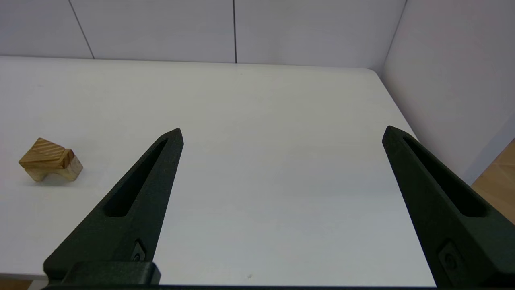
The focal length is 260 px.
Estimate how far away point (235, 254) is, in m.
0.307
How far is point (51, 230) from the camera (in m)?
0.324
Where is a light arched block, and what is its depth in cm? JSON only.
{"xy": [70, 171], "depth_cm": 37.9}
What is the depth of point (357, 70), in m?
0.702
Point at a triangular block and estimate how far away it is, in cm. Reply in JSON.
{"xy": [42, 154], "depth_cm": 36.7}
